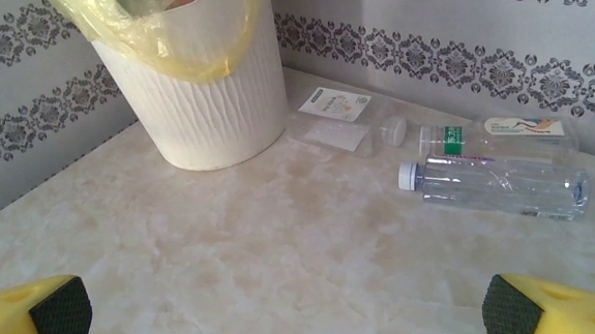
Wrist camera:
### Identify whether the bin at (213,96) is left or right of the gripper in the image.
My answer: left.

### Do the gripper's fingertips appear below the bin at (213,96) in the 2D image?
Yes.

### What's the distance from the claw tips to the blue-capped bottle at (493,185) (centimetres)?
I'd put it at 39.3 centimetres.

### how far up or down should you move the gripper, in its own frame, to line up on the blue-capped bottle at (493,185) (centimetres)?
Move 15.2 centimetres down.

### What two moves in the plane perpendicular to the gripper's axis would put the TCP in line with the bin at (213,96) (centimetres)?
Go 8.9 centimetres left and 9.8 centimetres down.

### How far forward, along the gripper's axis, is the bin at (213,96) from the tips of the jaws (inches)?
Roughly 16.3 inches ahead of the tips.

